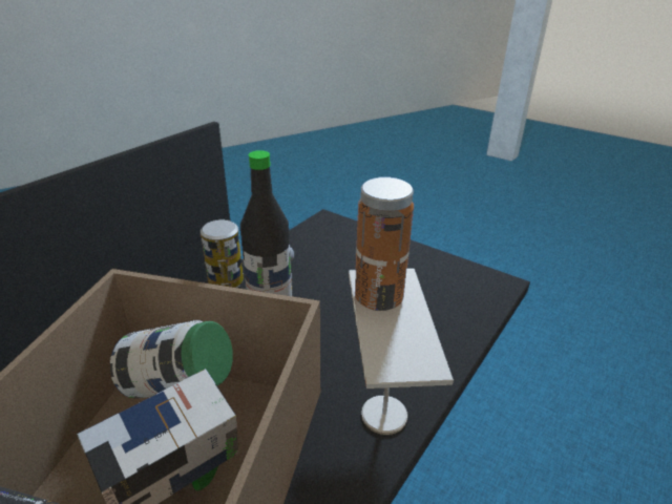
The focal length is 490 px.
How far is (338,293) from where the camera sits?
93.0 cm

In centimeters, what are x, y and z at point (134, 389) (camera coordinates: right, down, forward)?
(-22.9, 15.6, 56.4)

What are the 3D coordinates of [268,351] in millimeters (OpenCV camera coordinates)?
(-95, 140, 696)

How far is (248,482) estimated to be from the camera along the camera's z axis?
0.436m

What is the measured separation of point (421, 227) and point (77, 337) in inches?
94.92

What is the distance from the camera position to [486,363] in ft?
6.445

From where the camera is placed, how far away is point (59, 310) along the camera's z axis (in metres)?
1.115

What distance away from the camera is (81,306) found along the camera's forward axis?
2.056ft

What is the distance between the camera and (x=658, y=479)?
1.554 m

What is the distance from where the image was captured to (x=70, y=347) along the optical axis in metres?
0.618

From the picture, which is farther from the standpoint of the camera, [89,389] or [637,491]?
[637,491]

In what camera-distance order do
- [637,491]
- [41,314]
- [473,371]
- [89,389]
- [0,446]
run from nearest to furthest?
[0,446] → [89,389] → [473,371] → [41,314] → [637,491]

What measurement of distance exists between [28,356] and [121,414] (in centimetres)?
16.4

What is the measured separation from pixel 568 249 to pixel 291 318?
243.6 cm

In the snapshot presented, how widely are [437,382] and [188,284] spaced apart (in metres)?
0.351

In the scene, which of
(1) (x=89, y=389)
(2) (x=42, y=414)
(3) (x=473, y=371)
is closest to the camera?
(2) (x=42, y=414)

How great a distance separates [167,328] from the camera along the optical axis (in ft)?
1.862

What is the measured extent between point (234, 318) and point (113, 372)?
0.547 feet

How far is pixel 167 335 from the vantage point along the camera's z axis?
0.550 meters

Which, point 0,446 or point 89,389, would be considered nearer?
point 0,446

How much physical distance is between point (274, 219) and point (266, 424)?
0.342m

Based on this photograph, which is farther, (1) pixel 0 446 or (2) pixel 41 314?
(2) pixel 41 314

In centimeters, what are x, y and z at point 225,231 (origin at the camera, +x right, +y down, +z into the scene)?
(-19.6, -3.6, 87.7)
